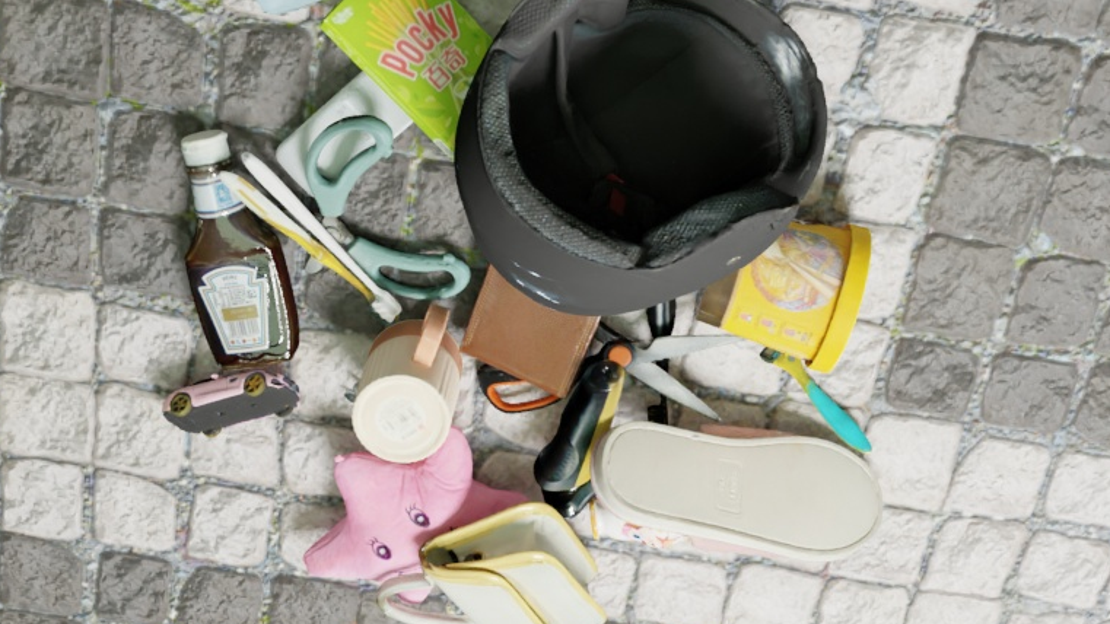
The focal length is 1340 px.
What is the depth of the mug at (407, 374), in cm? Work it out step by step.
Opposite edges: (438, 302), (404, 464)
Physical size across the line of sight: about 13.5 cm
Size in pixels = sqrt((438 - 404)^2 + (464 - 302)^2) = 166 px
Distance = focal length * physical size / size in pixels = 1340 * 13.5 / 166 = 109.0 cm
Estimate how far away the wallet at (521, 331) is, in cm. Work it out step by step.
Opposite edges: (468, 322), (577, 375)
Physical size across the line of sight: about 9.7 cm
Size in pixels = sqrt((577 - 468)^2 + (375 - 322)^2) = 121 px
Distance = focal length * physical size / size in pixels = 1340 * 9.7 / 121 = 107.4 cm
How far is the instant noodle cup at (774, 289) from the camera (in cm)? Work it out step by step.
Opposite edges: (700, 294), (840, 357)
Physical size across the line of sight: about 12.0 cm
Size in pixels = sqrt((840 - 700)^2 + (357 - 294)^2) = 154 px
Distance = focal length * physical size / size in pixels = 1340 * 12.0 / 154 = 104.4 cm
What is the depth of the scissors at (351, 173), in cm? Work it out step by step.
Opposite edges: (331, 123), (432, 300)
Physical size across the line of sight: about 16.2 cm
Size in pixels = sqrt((432 - 331)^2 + (300 - 123)^2) = 204 px
Distance = focal length * physical size / size in pixels = 1340 * 16.2 / 204 = 106.4 cm
